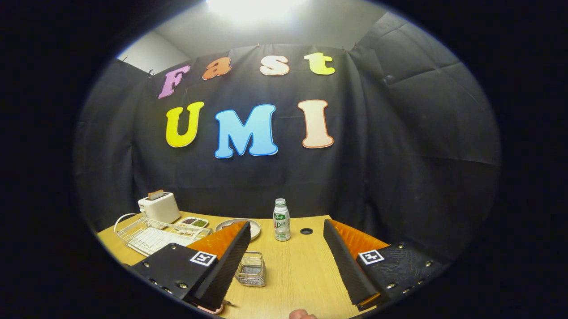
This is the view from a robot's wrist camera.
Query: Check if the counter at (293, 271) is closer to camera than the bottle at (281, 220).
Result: Yes.
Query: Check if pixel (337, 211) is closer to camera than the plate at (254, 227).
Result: No.
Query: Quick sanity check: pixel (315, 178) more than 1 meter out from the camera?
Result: No.
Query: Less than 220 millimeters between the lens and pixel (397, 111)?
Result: No.
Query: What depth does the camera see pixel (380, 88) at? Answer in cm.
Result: 53.9
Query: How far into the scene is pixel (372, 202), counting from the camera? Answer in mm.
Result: 648
